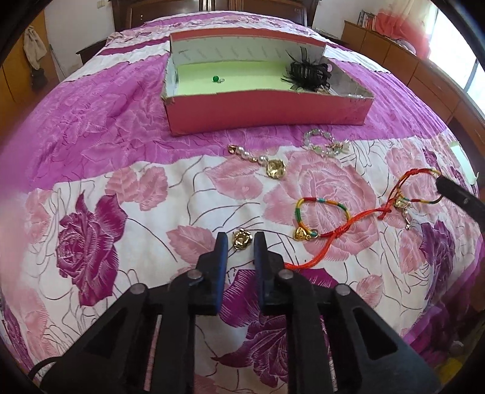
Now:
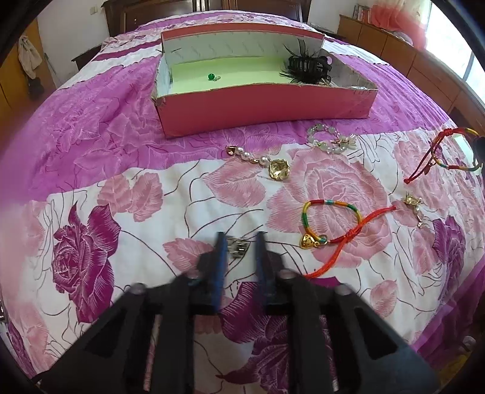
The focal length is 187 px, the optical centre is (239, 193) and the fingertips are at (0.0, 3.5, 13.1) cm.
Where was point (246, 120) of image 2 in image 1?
[248, 122]
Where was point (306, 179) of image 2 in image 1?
[300, 178]
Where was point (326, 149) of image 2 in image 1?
[320, 153]
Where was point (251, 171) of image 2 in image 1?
[249, 169]
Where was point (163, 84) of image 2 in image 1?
[170, 83]
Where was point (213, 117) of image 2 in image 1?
[217, 118]
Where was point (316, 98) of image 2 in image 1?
[314, 104]
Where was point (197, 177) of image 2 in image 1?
[200, 171]
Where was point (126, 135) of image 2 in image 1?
[133, 131]
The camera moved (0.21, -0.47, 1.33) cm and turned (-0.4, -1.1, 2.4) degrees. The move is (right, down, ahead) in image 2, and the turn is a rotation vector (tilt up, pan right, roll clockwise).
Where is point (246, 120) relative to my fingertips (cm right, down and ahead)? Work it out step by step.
Same point in image 1: (248, 122)
Lens distortion: small
Without the rotation = (248, 122) rotated by (0.4, 1.1, -2.4) degrees = (249, 120)
Disparity in x = 249 − 246 = 3 px, too small to triangulate
Depth ≈ 17.1 cm
Right of the camera ≈ 0.7 cm
Down from the camera ≈ -7.1 cm
From the fingertips = (right, down, depth) − fingertips = (0.7, -7.1, 17.1) − (0.0, 3.5, 13.1) = (0.7, -10.6, 4.0) cm
Would closing now pinch that exact spot? no
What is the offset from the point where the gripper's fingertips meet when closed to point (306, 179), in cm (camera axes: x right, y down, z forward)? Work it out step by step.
Same point in image 1: (300, 178)
Lens distortion: small
Without the rotation = (300, 178) rotated by (0.4, 1.1, -2.4) degrees = (303, 174)
Disparity in y = 174 − 179 = -5 px, too small to triangulate
Depth ≈ 14.7 cm
Right of the camera ≈ 5.5 cm
Down from the camera ≈ -1.2 cm
From the fingertips = (right, down, depth) − fingertips = (5.5, -1.2, 14.7) − (0.0, 3.5, 13.1) = (5.5, -4.7, 1.6) cm
Would closing now pinch that exact spot? no
